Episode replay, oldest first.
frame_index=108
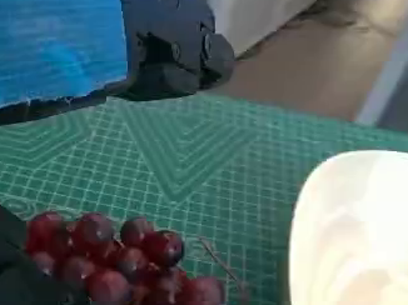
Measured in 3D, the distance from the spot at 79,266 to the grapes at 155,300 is 1.4 inches.
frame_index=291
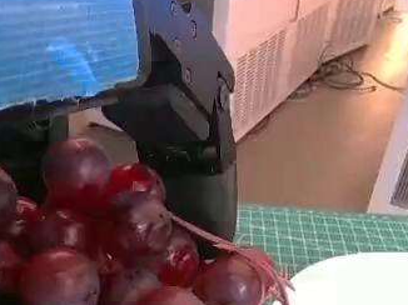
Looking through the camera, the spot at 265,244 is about 14.7 inches away.
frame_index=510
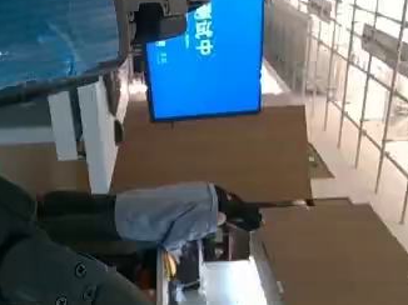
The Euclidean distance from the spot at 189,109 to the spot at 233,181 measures 77.4 inches.
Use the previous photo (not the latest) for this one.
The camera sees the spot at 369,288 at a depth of 10.7 inches.
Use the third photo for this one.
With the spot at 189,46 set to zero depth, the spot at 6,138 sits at 9.0 inches.
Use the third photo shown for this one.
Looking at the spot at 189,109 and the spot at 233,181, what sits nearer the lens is the spot at 189,109.
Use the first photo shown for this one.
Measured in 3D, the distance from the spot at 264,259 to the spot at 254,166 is 3.5 inches.
